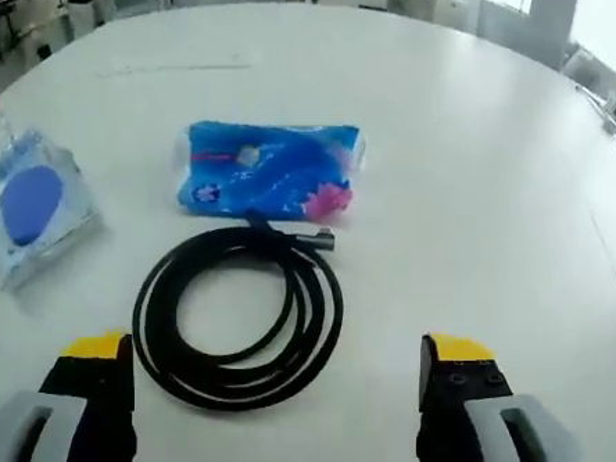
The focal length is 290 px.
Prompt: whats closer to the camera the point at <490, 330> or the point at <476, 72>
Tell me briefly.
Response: The nearer one is the point at <490, 330>.

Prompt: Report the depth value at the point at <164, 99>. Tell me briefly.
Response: I'd say 30.5cm.

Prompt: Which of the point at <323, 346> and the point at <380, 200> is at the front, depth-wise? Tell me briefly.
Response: The point at <323, 346> is nearer.

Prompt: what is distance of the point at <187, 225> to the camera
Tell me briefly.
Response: Roughly 19.6cm from the viewpoint.

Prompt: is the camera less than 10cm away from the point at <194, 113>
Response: no

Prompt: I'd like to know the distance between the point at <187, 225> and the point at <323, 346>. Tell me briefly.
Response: Best guess: 12.7cm.

